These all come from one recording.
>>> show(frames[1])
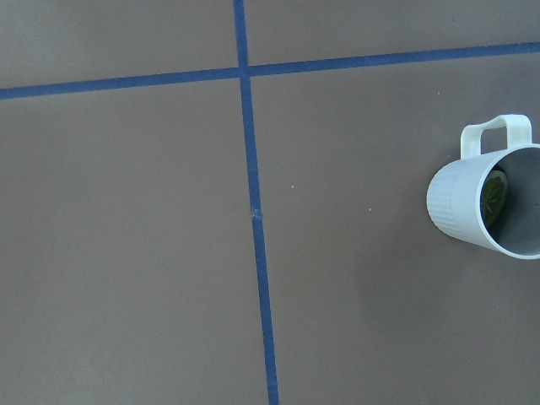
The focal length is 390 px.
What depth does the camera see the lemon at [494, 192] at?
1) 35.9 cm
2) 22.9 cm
1) 35.9 cm
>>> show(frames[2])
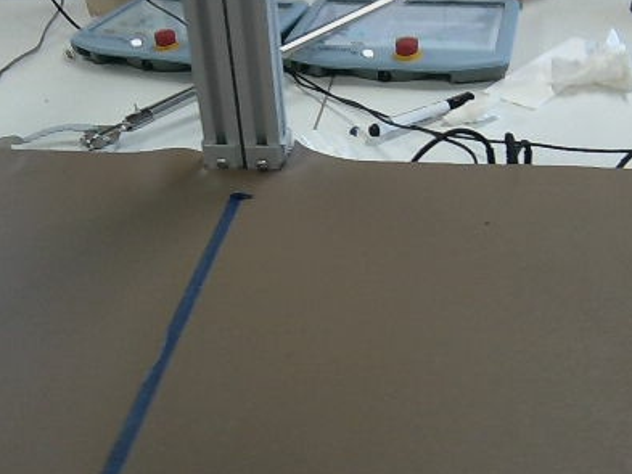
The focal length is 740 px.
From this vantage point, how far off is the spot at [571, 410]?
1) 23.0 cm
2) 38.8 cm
2) 38.8 cm
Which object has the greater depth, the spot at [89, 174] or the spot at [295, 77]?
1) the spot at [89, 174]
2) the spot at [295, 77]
2) the spot at [295, 77]
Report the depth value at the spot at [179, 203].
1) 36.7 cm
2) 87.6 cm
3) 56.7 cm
3) 56.7 cm
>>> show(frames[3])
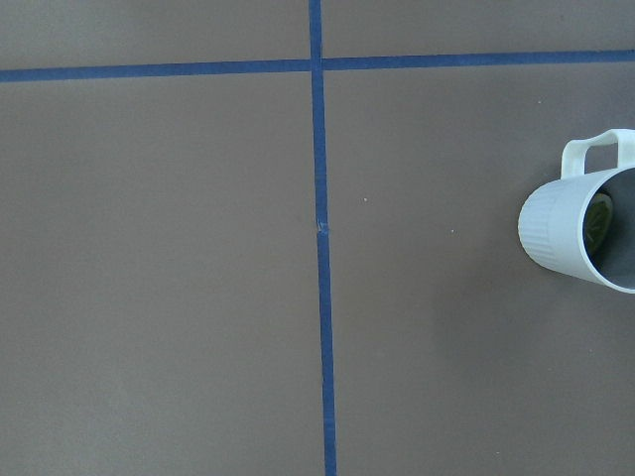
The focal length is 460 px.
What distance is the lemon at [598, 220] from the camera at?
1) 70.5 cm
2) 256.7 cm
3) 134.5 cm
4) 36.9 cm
4) 36.9 cm
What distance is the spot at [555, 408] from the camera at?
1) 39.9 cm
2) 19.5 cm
1) 39.9 cm
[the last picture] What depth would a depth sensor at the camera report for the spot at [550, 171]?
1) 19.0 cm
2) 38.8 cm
2) 38.8 cm
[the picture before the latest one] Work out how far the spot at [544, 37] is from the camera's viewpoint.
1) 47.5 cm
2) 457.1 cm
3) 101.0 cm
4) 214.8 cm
3) 101.0 cm
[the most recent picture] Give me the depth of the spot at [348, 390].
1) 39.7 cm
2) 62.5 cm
1) 39.7 cm
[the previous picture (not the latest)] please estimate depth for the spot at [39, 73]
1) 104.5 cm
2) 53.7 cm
1) 104.5 cm
